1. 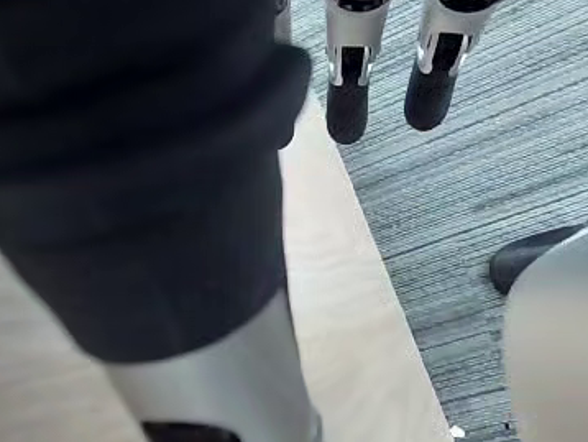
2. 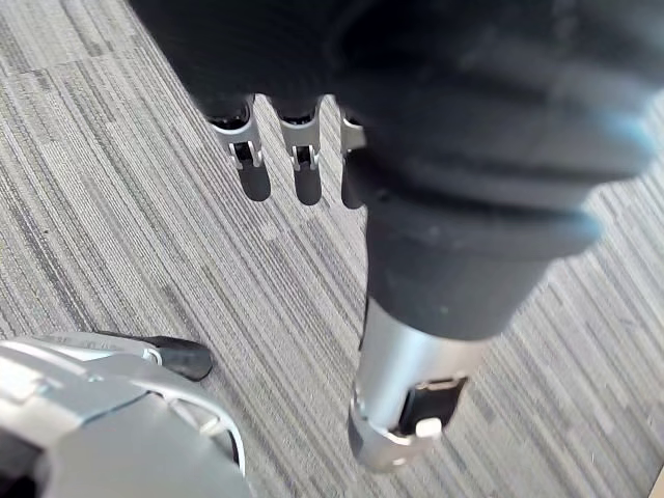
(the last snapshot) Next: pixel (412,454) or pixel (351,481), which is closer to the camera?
Pixel (412,454).

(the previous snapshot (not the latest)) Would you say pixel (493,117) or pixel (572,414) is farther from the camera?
Pixel (493,117).

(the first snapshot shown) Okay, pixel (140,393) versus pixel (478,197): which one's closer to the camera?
Pixel (140,393).

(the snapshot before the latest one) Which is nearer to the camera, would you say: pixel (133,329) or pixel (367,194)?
Pixel (133,329).

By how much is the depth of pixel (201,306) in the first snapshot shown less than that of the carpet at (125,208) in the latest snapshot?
479 mm.

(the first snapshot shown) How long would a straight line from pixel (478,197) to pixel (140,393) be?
568 mm.

